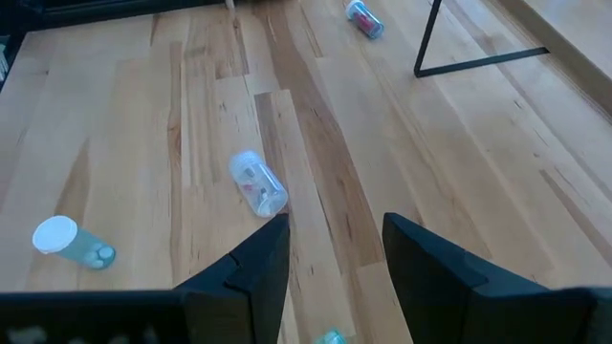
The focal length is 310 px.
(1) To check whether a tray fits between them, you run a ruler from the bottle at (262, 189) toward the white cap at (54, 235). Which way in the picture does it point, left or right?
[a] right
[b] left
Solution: b
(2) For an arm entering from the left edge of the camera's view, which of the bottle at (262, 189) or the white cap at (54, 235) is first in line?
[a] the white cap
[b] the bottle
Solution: a
